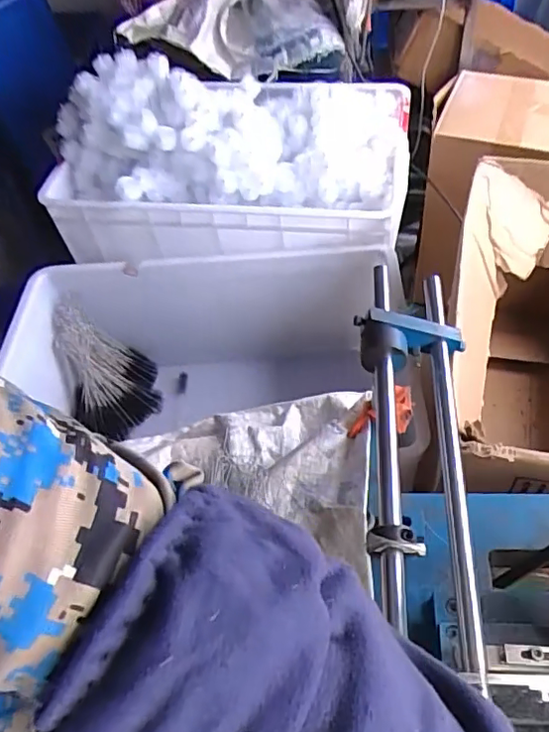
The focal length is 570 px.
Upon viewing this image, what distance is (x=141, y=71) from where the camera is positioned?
3.650ft

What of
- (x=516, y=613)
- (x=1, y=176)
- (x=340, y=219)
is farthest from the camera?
(x=1, y=176)

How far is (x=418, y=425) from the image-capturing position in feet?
2.277

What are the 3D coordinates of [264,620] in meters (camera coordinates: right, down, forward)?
(-0.003, 0.077, 0.165)

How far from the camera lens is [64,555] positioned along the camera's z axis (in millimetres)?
167

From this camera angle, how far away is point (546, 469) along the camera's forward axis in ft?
1.797

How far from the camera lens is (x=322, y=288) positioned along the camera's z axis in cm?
102.0

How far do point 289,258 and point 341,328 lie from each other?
18.4cm

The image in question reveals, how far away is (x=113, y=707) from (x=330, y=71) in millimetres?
1314

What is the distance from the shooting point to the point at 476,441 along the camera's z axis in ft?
1.847

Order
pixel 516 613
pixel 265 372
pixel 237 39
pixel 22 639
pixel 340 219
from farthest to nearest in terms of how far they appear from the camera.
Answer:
pixel 237 39, pixel 265 372, pixel 340 219, pixel 516 613, pixel 22 639

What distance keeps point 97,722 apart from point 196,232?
0.927 m

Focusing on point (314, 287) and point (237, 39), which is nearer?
point (314, 287)

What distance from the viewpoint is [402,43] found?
1413 millimetres

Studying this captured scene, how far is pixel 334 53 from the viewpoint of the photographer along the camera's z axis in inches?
49.96

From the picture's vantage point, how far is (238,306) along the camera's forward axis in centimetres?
108.1

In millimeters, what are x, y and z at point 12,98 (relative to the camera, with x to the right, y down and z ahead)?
(-646, -654, 1586)

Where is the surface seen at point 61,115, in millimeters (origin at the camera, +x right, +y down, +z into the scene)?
(-374, -438, 1122)

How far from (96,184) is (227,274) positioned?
11.88 inches

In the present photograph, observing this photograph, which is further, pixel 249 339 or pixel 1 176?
pixel 1 176

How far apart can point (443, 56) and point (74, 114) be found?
897 millimetres

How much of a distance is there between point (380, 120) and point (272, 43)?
368 millimetres
